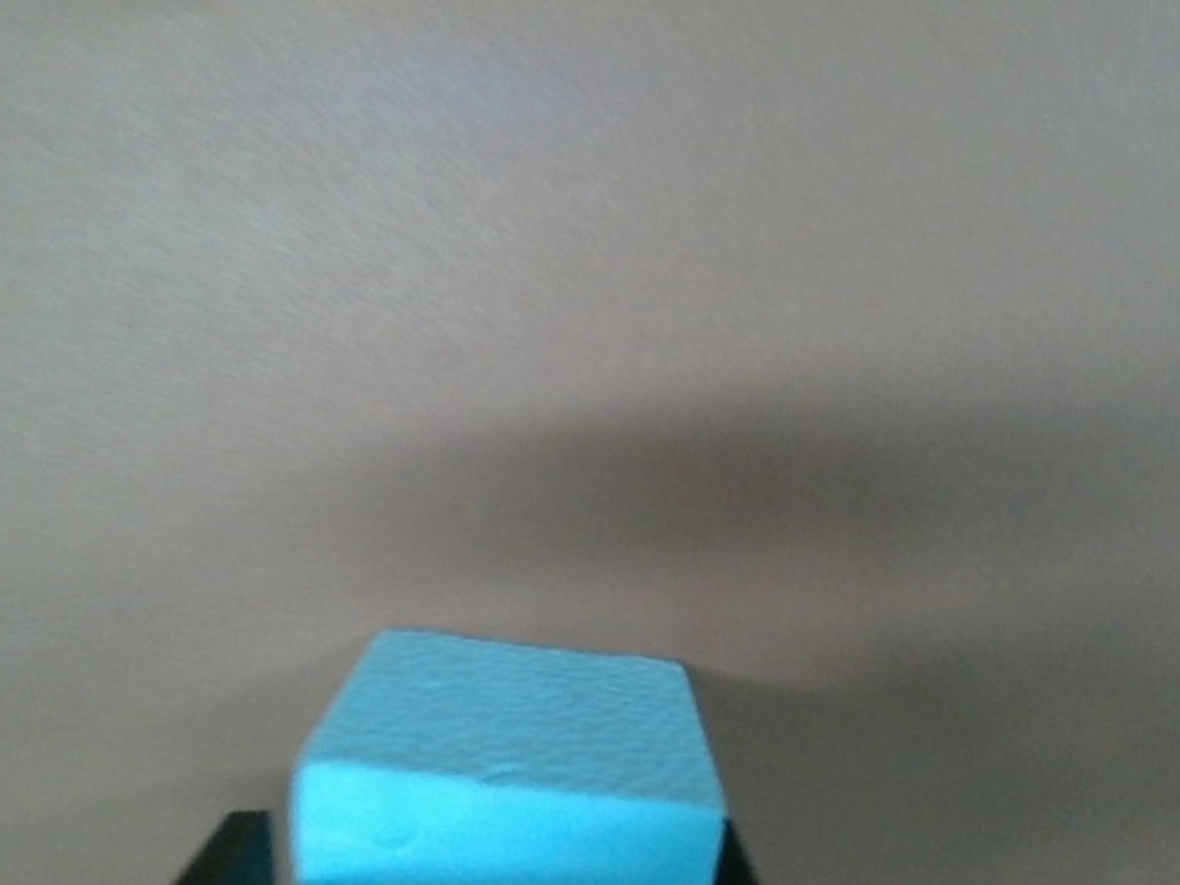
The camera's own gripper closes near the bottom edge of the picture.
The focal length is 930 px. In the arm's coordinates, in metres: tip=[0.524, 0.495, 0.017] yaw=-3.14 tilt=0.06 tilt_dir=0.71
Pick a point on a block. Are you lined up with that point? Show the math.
Block: pixel (506, 807)
Where the gripper would land: (486, 854)
Gap right in the picture ≈ 0.006 m
Gap up in the picture ≈ 0.024 m
Picture right, in the arm's axes = (cos(yaw), sin(yaw)) = (cos(-3.14), sin(-3.14)) = (-1.000, -0.002)
Picture up, in the arm's axes = (-sin(yaw), cos(yaw)) = (0.002, -1.000)
Move = gap right × picture right + gap up × picture up = 0.006 × (-1.000, -0.002) + 0.024 × (0.002, -1.000) = (-0.006, -0.024) m
Target = tip + move = (0.524, 0.495) + (-0.006, -0.024) = (0.518, 0.471) m
Distance to move = √((-0.006)² + (-0.024)²) = 0.025 m
Lined up (within 0.02 m)? 0.025 ≥ 0.02, so no
